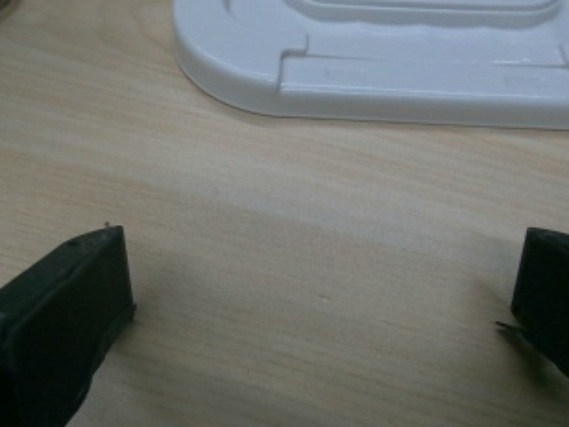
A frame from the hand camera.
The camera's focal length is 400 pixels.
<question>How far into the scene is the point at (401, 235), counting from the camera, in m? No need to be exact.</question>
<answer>0.11 m</answer>
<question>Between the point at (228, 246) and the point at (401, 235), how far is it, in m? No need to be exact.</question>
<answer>0.05 m</answer>
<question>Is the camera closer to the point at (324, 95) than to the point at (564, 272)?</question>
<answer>Nope</answer>
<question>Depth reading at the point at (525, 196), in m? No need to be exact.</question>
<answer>0.11 m</answer>
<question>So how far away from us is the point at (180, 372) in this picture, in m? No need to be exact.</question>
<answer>0.09 m</answer>
